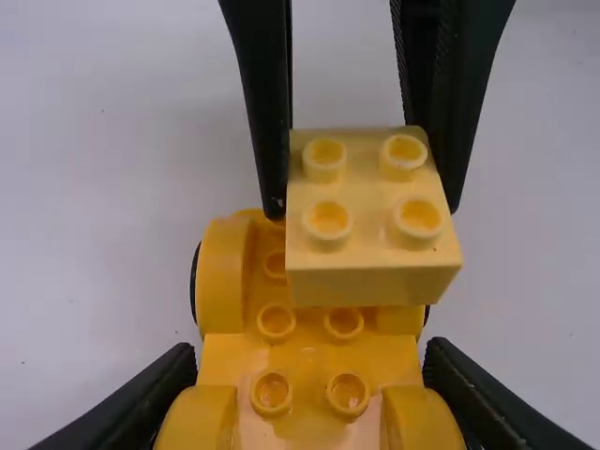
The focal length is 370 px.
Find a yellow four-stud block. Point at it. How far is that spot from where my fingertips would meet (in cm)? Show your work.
Where the fingertips would meet: pixel (309, 361), depth ≈ 9.5 cm
Yellow four-stud block: pixel (373, 201), depth ≈ 7.5 cm
Ahead = object depth - fingertip depth = 7.5 - 9.5 = -2.0 cm
Right of the fingertips ≈ 1.3 cm
Down from the fingertips ≈ -4.0 cm
Straight-line distance = √(ahead² + right² + down²) = √((-2.0)² + 1.3² + (-4.0)²) = 4.7 cm
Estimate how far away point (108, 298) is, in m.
0.122
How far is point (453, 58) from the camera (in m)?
0.070
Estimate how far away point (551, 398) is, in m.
0.102
